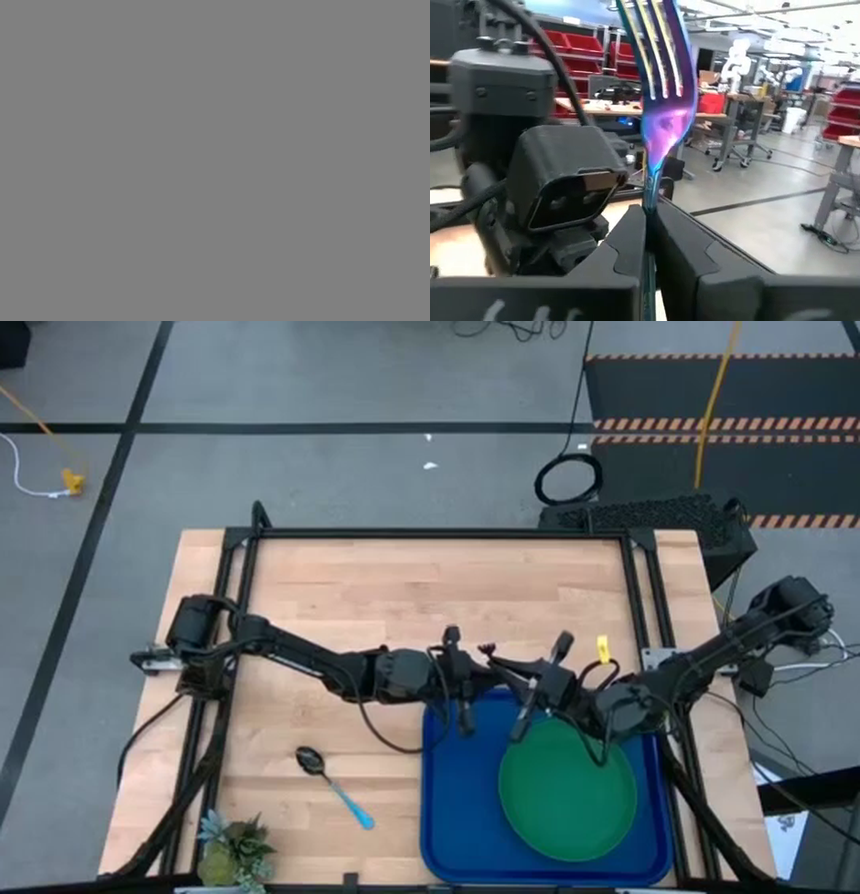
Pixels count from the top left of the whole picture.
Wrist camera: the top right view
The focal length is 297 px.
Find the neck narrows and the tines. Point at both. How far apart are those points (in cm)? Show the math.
Neck narrows: at (651, 186), depth ≈ 10.5 cm
Tines: at (653, 49), depth ≈ 10.5 cm
Difference across the image ≈ 4.9 cm
Depth difference = 10.5 - 10.5 = 0.0 cm
Straight-line distance = √(difference across the image² + depth difference²) = √(4.9² + 0.0²) = 4.9 cm
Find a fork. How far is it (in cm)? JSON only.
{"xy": [659, 110], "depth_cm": 11.0}
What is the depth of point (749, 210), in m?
2.74
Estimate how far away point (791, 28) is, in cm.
480.1
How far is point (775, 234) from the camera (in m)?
2.37
